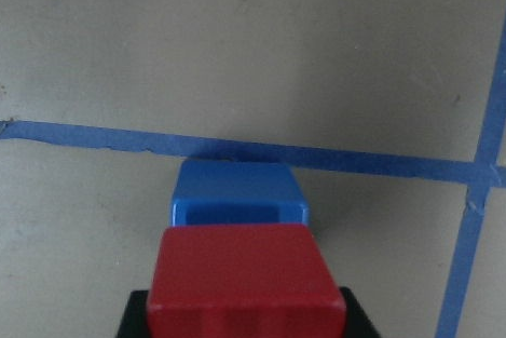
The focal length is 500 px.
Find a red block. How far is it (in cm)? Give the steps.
Location: (246, 308)
Endpoints: (148, 308), (344, 308)
Span in pixels = 344 - 148 = 196 px
Real span ≈ 4.9 cm
Distance = focal length · real span / span in pixels = 500 · 4.9 / 196 = 12.5 cm
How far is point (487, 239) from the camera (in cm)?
22.9
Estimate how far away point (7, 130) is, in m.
0.224
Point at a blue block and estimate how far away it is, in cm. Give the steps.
Location: (215, 191)
Endpoints: (174, 192), (301, 192)
Span in pixels = 301 - 174 = 127 px
Real span ≈ 4.8 cm
Distance = focal length · real span / span in pixels = 500 · 4.8 / 127 = 18.9 cm
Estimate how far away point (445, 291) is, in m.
0.235
